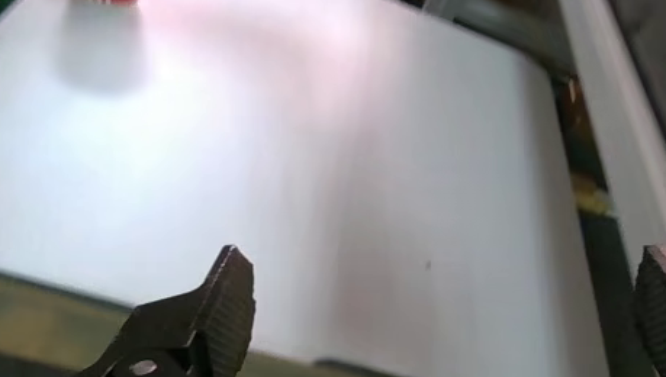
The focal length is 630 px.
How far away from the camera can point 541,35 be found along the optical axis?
114.6cm

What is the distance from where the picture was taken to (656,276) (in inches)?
5.28

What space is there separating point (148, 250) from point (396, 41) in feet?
1.42

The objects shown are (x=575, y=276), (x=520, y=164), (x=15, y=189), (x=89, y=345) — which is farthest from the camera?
(x=520, y=164)

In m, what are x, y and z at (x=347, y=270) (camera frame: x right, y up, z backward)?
(0.012, -0.064, -0.492)

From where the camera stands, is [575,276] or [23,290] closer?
[23,290]

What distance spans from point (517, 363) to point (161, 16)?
47.7cm

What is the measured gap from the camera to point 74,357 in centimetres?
33.5

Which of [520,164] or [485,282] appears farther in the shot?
[520,164]

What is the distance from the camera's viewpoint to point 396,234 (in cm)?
53.9

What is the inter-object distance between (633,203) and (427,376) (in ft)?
0.61

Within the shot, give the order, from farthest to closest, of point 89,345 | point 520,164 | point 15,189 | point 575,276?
point 520,164 > point 575,276 > point 15,189 > point 89,345

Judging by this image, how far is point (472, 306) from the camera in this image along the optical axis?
50.0 cm

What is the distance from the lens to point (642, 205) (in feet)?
1.09

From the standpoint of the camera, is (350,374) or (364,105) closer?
(350,374)

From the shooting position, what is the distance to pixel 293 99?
0.63 meters

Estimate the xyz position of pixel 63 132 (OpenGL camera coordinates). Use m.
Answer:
(-0.206, 0.042, -0.515)

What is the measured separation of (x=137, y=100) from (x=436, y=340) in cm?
32.4

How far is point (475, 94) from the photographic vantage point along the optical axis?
2.425 feet

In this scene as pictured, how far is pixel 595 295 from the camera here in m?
0.57

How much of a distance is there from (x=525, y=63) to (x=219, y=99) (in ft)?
1.44

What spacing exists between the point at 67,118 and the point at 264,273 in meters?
0.21

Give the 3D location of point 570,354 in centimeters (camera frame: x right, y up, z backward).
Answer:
(19.4, -13.5, -49.0)
